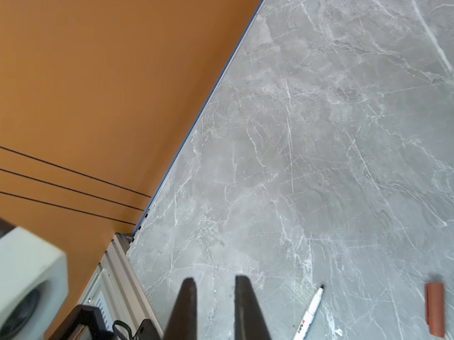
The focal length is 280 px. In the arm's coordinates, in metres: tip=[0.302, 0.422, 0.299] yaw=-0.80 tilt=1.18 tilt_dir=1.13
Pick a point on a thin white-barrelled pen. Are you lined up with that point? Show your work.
Thin white-barrelled pen: pixel (304, 327)
Spot straight below the gripper: (397, 311)
Gap right in the picture ≈ -0.097 m
Gap up in the picture ≈ -0.011 m
Picture right, in the arm's axes = (cos(yaw), sin(yaw)) = (cos(-0.80), sin(-0.80)) = (0.697, -0.717)
Picture up, in the arm's axes = (-sin(yaw), cos(yaw)) = (0.717, 0.697)
Move = gap right * picture right + gap up * picture up = -0.097 * (0.697, -0.717) + (-0.011) * (0.717, 0.697) = (-0.075, 0.062) m
Target = tip + move = (0.302, 0.422) + (-0.075, 0.062) = (0.227, 0.484) m
Distance to move = sqrt((-0.075)^2 + 0.062^2) = 0.097 m
Lined up (within 0.02 m)? 0.097 >= 0.02, so no
